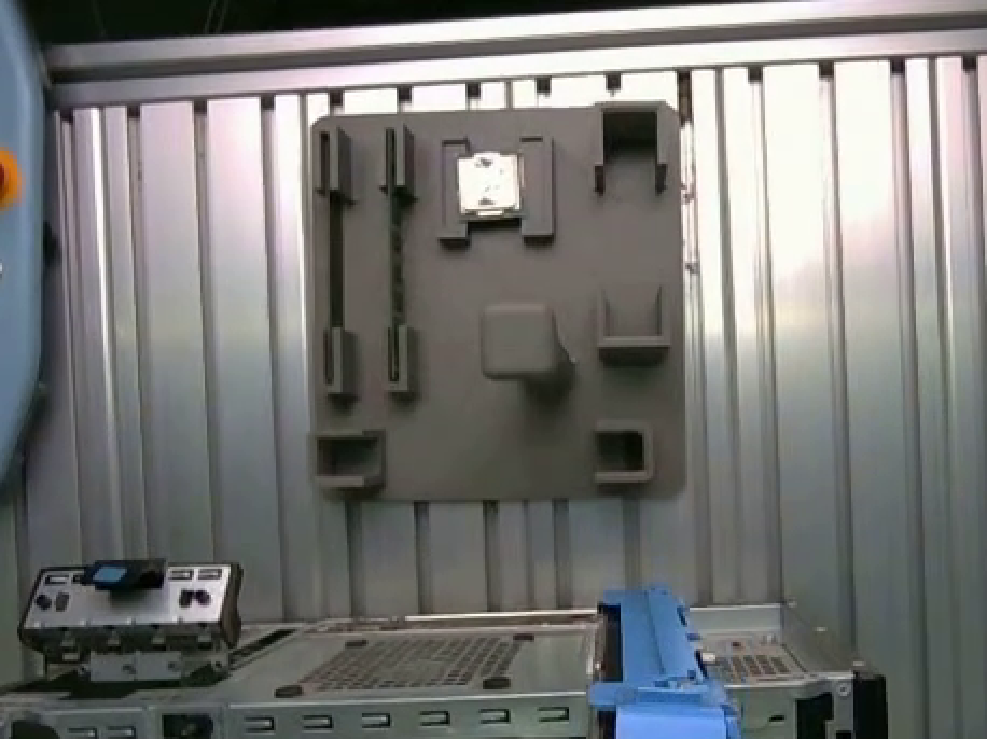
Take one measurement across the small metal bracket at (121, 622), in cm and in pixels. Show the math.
True span ≈ 9.1 cm
Edge pixels: (22, 622), (240, 622)
Span in pixels = 240 − 22 = 218 px
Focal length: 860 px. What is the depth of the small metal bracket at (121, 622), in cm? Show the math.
Depth = focal length × true span ÷ span in pixels = 860 × 9.1 ÷ 218 = 35.9 cm
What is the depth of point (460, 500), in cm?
47.8
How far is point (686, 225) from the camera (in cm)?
48.0
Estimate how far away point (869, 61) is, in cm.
47.4
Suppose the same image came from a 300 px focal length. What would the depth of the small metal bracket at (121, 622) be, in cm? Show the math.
Depth = focal length × true span ÷ span in pixels = 300 × 9.1 ÷ 218 = 12.5 cm
